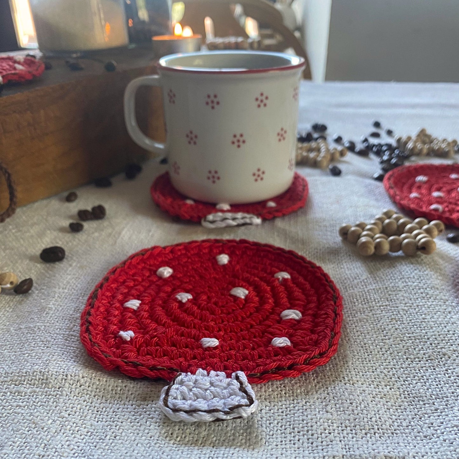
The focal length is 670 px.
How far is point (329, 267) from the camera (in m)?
0.344
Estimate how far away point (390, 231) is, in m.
0.364
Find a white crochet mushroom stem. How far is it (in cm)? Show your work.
Location: (208, 397)
Endpoints: (159, 399), (254, 395)
Span in pixels = sqrt((254 - 159)**2 + (399 - 395)**2) = 95 px
Real span ~ 3.8 cm
Depth = focal length * real span / span in pixels = 670 * 3.8 / 95 = 26.8 cm
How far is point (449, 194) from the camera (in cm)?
39.8
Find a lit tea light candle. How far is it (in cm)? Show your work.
Location: (177, 42)
Endpoints: (152, 46), (202, 37)
Span in pixels = sqrt((202 - 152)**2 + (46 - 37)**2) = 51 px
Real span ~ 3.8 cm
Depth = focal length * real span / span in pixels = 670 * 3.8 / 51 = 49.9 cm
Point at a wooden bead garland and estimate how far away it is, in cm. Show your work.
Location: (393, 234)
Endpoints: (339, 234), (444, 230)
Span in pixels = sqrt((444 - 339)**2 + (234 - 230)**2) = 105 px
Real span ~ 5.6 cm
Depth = focal length * real span / span in pixels = 670 * 5.6 / 105 = 35.7 cm
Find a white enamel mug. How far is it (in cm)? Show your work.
Location: (225, 122)
Endpoints: (141, 77), (293, 165)
Span in pixels = sqrt((293 - 141)**2 + (165 - 77)**2) = 176 px
Real span ~ 10.1 cm
Depth = focal length * real span / span in pixels = 670 * 10.1 / 176 = 38.4 cm
